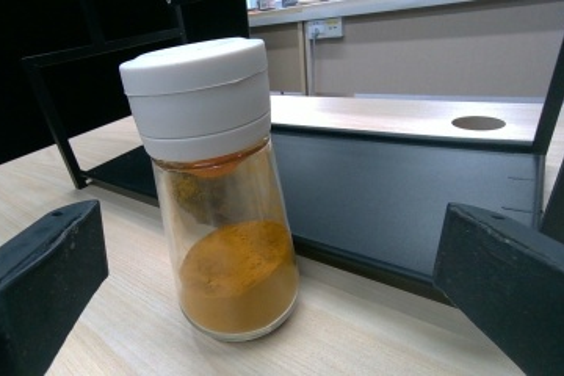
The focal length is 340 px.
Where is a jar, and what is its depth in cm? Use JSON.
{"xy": [196, 85], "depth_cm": 11.1}
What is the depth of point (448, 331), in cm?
15.0
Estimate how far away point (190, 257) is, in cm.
14.6
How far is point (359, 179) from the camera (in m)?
0.273
